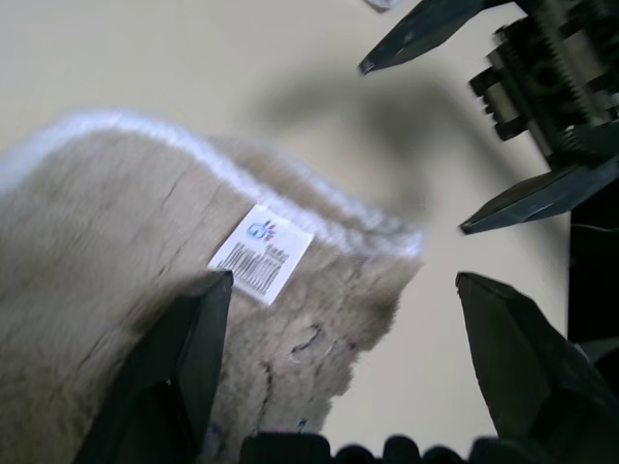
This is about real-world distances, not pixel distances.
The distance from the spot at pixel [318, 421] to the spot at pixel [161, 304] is 8.3 centimeters.
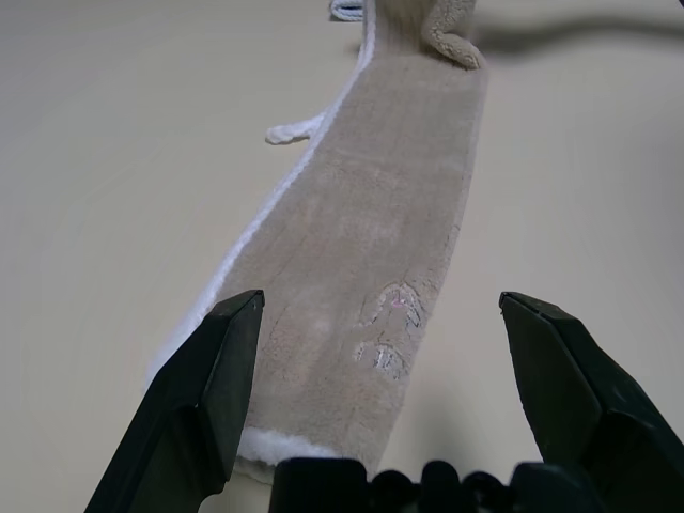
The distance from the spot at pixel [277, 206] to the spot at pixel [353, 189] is 4.4 centimeters.
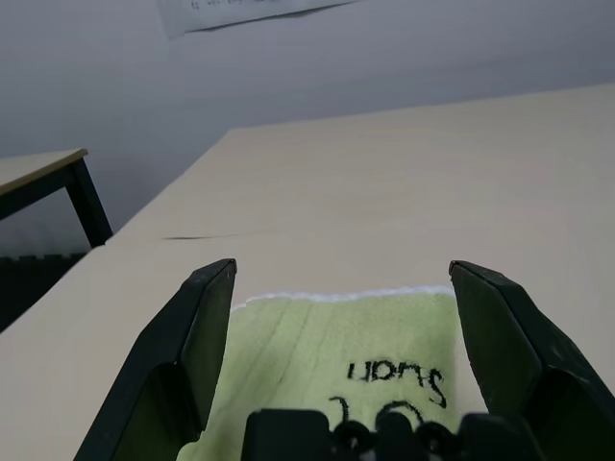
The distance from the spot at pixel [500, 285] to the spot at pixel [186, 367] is 7.7 centimeters.
